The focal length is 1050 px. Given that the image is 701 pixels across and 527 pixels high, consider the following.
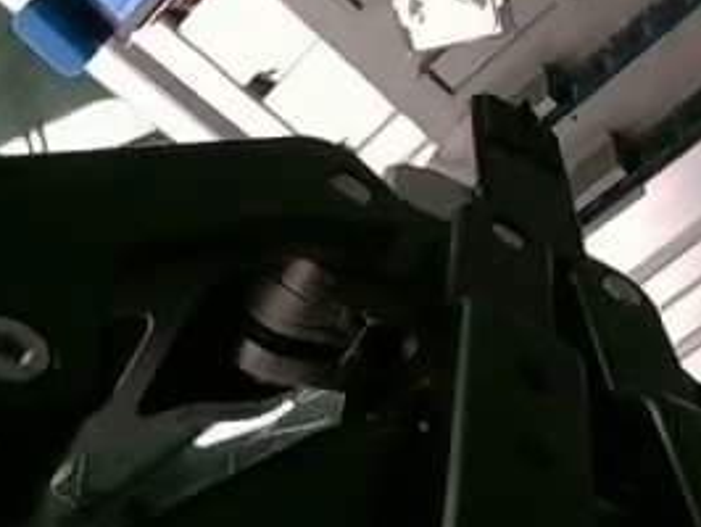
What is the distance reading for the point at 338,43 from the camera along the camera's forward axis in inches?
14.23

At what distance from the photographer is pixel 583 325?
0.12 meters

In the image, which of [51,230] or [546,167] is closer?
[51,230]

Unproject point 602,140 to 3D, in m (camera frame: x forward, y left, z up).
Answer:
(0.369, -0.090, 0.044)

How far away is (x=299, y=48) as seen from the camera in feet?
1.23

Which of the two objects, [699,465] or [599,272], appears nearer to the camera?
[699,465]

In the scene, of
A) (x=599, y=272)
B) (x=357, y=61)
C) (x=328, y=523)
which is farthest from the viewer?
(x=357, y=61)

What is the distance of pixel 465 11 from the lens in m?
0.34

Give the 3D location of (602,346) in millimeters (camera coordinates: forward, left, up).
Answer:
(114, -28, -9)

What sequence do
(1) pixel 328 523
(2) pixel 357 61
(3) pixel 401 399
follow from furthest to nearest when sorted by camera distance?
(2) pixel 357 61 → (3) pixel 401 399 → (1) pixel 328 523

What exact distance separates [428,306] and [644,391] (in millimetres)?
25

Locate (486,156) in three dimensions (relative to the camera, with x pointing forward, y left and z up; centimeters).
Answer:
(14.0, -1.8, 1.4)

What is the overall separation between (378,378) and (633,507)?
0.103 feet

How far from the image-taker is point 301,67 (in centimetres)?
38.0

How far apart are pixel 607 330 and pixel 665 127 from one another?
0.850 feet

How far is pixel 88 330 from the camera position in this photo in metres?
0.08

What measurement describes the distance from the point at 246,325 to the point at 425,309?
0.02 metres

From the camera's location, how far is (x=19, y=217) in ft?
0.30

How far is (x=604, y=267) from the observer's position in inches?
5.05

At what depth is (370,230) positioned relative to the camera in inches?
4.55

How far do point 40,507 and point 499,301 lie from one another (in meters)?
0.05

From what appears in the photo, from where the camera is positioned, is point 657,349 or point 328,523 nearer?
point 328,523
